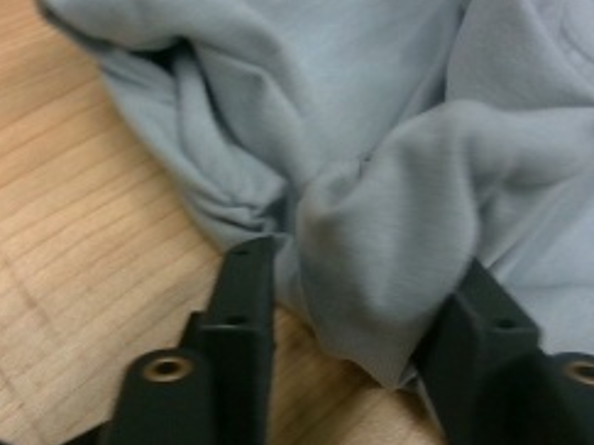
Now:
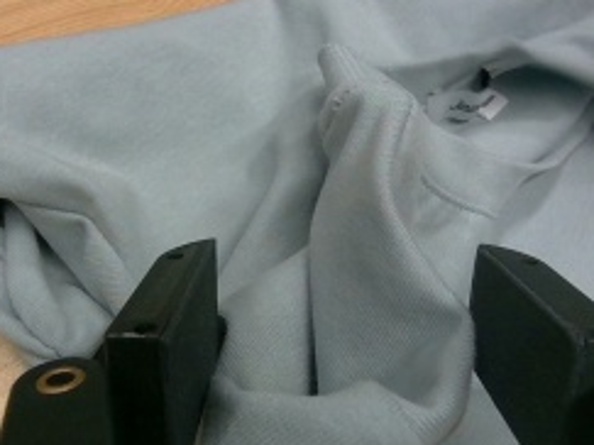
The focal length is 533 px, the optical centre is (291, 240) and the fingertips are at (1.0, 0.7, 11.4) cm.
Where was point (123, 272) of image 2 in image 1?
[302, 129]
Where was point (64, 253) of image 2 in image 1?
[230, 108]
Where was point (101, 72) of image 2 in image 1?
out of view
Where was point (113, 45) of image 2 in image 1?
out of view
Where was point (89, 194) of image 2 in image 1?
[275, 44]
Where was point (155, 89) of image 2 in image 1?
out of view
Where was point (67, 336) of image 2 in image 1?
[242, 186]
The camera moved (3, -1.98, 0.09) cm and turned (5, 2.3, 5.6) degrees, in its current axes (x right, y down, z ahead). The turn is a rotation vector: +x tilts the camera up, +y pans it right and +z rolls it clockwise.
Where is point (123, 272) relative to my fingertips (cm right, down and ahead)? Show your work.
In image 1: (302, 129)
Lens distortion: small
With the camera's turn undone = (302, 129) rotated by (-5, -2.3, -5.6) degrees = (272, 177)
Parallax in x = 272 - 123 = 149 px
Pixels from centre = 272 - 291 = -19 px
Depth = (focal length * move right - pixels from centre * move ahead) / parallax = (533 * 3 - (-19) * 0.09) / 149 = (1599 - (-1.71)) / 149 = 1600.71 / 149 = 10.7 cm
Right of the camera = (x - centre x) * depth / focal length = (123 - 291) * 10.7 / 533 = -3.4 cm
Down from the camera = (y - centre y) * depth / focal length = (272 - 240) * 10.7 / 533 = 0.6 cm
Offset = (right, down, depth) - fingertips = (-3.4, 0.6, 10.7) - (1.0, 0.7, 11.4) = (-4.4, -0.1, -0.7) cm
Between the fingers? maybe
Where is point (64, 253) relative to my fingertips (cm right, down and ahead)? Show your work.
In image 1: (230, 108)
Lens distortion: small
With the camera's turn undone = (230, 108) rotated by (-5, -2.3, -5.6) degrees = (199, 163)
Parallax in x = 199 - 64 = 135 px
Pixels from centre = 199 - 291 = -92 px
Depth = (focal length * move right - pixels from centre * move ahead) / parallax = (533 * 3 - (-92) * 0.09) / 135 = (1599 - (-8.28)) / 135 = 1607.28 / 135 = 11.9 cm
Right of the camera = (x - centre x) * depth / focal length = (64 - 291) * 11.9 / 533 = -5.1 cm
Down from the camera = (y - centre y) * depth / focal length = (253 - 240) * 11.9 / 533 = 0.3 cm
Offset = (right, down, depth) - fingertips = (-5.1, 0.3, 11.9) - (1.0, 0.7, 11.4) = (-6.1, -0.4, 0.5) cm
Between the fingers? no
